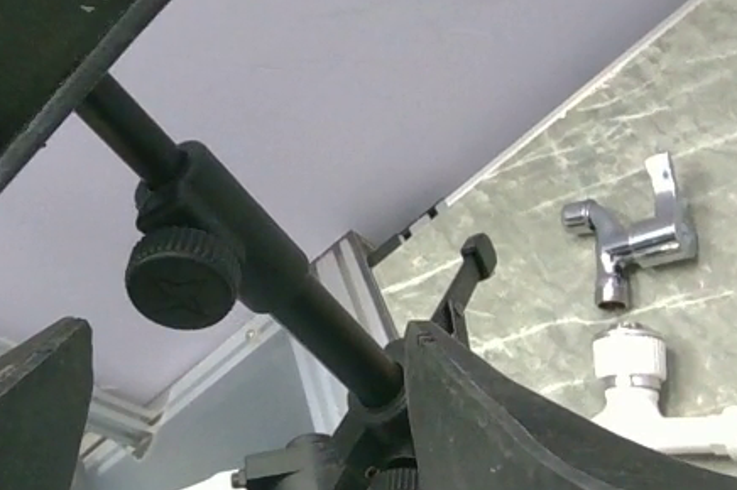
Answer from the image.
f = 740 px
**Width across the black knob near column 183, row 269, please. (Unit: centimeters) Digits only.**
2.2

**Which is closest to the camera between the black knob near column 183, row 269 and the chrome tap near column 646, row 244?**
black knob

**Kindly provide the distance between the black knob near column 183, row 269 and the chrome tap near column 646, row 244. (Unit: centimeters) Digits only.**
38.7

